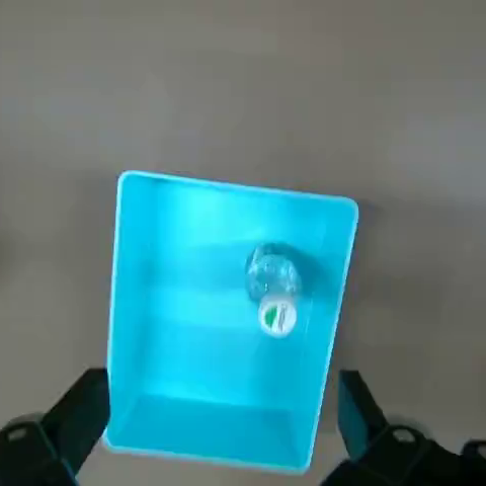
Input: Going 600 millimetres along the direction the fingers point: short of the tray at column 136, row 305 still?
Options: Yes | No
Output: No
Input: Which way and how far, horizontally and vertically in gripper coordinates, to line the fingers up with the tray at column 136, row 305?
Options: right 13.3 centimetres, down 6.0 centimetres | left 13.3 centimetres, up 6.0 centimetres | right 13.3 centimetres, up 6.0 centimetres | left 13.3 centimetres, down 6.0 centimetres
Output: left 13.3 centimetres, down 6.0 centimetres
